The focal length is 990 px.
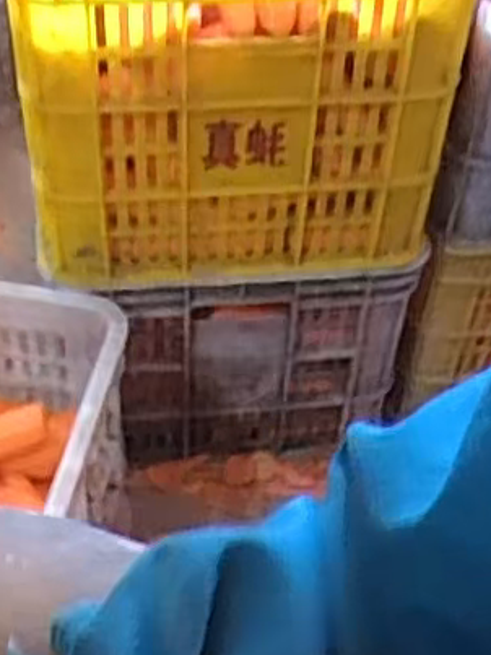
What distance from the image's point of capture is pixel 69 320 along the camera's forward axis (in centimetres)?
86.3

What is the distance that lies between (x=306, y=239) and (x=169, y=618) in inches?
23.54

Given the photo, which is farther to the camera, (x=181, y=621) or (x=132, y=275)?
(x=132, y=275)

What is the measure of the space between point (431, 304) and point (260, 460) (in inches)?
9.55

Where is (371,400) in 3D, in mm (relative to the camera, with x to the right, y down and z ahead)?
(131, 77, 1033)

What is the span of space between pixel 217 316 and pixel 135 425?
0.172 meters

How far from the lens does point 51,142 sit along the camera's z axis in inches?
30.71

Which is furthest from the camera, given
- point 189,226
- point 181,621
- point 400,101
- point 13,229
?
point 13,229

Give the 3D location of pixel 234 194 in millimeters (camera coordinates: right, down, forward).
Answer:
(-9, -109, 825)

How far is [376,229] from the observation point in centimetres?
87.4

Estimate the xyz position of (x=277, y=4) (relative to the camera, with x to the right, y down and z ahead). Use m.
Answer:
(0.022, -0.227, 0.708)

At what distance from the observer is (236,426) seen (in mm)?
1027

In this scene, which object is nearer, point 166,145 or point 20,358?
point 166,145

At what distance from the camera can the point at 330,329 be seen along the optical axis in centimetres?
94.4

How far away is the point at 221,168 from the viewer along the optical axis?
0.805 m

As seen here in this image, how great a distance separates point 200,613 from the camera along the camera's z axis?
11.85 inches

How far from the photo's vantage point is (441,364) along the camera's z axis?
3.413ft

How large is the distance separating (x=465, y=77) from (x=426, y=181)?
9.8cm

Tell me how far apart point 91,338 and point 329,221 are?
9.04 inches

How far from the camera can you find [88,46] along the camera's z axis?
2.456 feet

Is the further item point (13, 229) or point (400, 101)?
point (13, 229)

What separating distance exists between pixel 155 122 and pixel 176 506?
1.335 ft

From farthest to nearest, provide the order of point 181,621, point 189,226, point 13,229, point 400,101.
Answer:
point 13,229 → point 189,226 → point 400,101 → point 181,621
